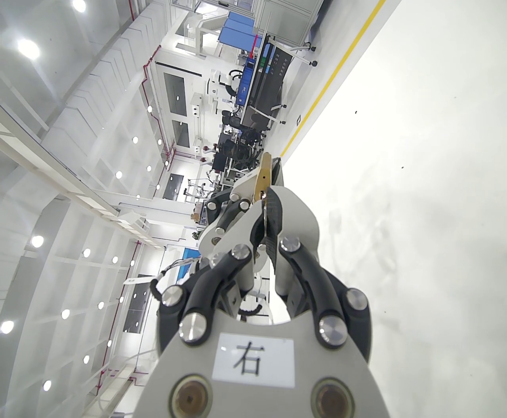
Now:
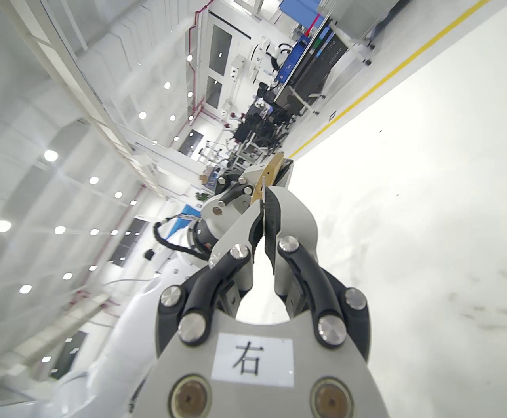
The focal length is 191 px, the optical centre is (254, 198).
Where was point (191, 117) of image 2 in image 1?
[166, 162]
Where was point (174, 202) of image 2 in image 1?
[173, 249]
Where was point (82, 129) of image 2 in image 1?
[62, 206]
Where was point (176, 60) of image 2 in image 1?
[138, 114]
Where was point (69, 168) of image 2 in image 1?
[59, 248]
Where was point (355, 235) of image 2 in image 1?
[370, 221]
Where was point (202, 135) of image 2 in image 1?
[182, 176]
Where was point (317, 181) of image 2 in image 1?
[307, 180]
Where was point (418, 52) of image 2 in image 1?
[354, 38]
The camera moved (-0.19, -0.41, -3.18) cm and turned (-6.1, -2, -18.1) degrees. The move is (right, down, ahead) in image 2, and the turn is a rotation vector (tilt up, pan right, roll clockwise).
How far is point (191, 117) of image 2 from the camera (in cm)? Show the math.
Match in image 1: (166, 162)
Lens distortion: small
Without the rotation = (166, 162) rotated by (6.1, 2, 18.1) degrees = (190, 116)
Shift in x = 190 − 191 = -1 px, too small to triangulate
Estimated depth ≈ 604.1 cm
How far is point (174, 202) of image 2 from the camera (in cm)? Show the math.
Match in image 1: (173, 249)
Lens distortion: small
Without the rotation = (173, 249) rotated by (6.1, 2, 18.1) degrees = (174, 202)
Shift in x = 174 − 174 = 0 px, too small to triangulate
Estimated depth ≈ 605.2 cm
